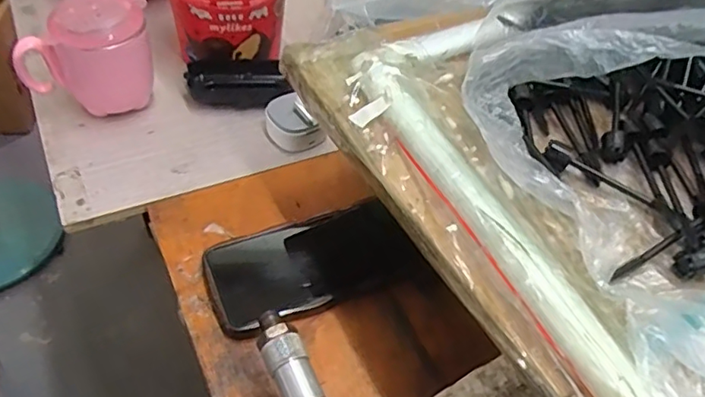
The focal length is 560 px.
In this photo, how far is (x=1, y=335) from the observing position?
1134 mm

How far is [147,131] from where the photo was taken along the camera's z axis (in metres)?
0.530

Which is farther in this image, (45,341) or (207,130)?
(45,341)

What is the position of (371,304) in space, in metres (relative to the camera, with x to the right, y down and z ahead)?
(0.014, 0.079, 0.418)

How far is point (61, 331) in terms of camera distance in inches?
45.72

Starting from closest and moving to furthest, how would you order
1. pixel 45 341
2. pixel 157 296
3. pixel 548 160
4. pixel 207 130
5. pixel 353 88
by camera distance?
pixel 548 160
pixel 353 88
pixel 207 130
pixel 45 341
pixel 157 296

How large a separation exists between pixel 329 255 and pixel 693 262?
0.245 meters

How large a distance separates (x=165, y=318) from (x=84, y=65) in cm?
83.8

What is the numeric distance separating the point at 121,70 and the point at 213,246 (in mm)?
203

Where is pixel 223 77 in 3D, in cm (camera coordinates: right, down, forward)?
(-13.2, -12.3, 57.4)

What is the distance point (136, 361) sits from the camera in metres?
1.163

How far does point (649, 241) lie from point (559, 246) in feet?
0.169

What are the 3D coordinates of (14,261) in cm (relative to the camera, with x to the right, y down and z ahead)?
(-77.8, 14.4, 129.2)

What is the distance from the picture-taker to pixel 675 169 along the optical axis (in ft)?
1.093

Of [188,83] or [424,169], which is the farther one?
[188,83]

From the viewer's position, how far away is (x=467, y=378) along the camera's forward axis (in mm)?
340

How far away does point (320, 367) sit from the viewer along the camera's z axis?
0.382 meters

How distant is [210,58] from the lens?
0.566 meters

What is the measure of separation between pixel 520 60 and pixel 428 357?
20.9cm

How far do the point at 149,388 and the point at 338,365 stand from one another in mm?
880

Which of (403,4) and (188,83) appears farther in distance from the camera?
(188,83)

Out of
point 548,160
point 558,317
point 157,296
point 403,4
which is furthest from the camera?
point 157,296

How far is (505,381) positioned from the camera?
0.331 m
